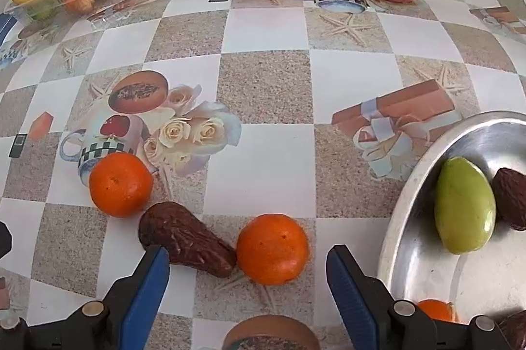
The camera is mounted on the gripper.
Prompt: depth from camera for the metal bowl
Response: 13.0 centimeters

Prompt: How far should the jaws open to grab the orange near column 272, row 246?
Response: 3.4 centimeters

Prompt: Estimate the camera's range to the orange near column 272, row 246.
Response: 13.3 centimeters

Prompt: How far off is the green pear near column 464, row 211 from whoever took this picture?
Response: 12.0 centimeters

